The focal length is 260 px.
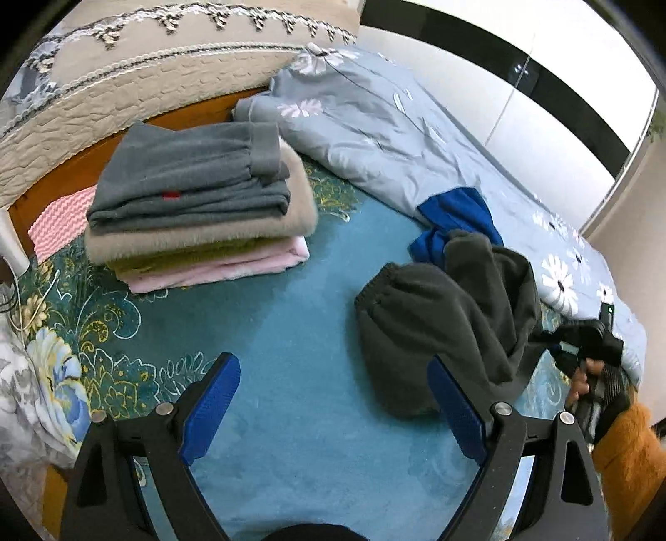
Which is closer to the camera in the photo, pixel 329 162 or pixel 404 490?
pixel 404 490

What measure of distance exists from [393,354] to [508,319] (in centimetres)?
18.4

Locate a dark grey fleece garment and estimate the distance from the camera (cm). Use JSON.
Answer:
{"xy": [441, 316], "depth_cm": 28.7}

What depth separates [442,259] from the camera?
0.471 meters

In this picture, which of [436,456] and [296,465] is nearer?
[296,465]

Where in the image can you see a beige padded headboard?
[125,83]

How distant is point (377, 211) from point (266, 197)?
1.142 ft

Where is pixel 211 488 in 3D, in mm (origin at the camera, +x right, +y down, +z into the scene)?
(-136, 230, 195)

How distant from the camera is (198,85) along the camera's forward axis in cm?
47.3

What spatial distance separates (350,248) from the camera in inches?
18.92

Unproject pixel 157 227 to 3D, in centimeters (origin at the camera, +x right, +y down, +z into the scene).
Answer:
(-19.7, -6.5, 23.6)

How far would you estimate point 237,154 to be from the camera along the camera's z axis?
27.8 cm

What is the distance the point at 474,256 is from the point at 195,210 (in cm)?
38.5

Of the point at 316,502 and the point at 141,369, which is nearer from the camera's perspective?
the point at 316,502

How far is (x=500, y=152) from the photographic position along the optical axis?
1.250 meters

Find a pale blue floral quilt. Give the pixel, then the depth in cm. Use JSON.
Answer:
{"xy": [375, 125], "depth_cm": 66.3}

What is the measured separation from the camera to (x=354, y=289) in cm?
42.4

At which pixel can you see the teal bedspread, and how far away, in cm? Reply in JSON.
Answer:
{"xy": [283, 316], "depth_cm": 36.1}

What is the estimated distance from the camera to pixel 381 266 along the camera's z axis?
0.470 metres

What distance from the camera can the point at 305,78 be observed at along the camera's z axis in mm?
643

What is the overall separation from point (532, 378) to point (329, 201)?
0.593 metres
